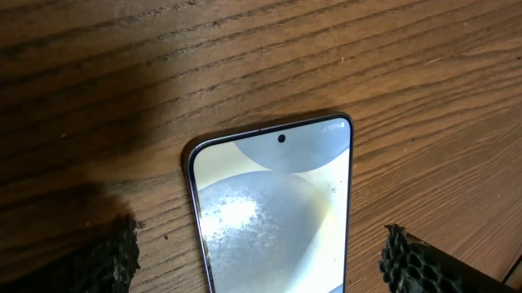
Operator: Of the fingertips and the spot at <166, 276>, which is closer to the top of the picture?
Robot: The fingertips.
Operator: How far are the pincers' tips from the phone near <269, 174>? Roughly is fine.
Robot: 3 cm.
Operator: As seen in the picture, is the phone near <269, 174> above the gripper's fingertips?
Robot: Yes.
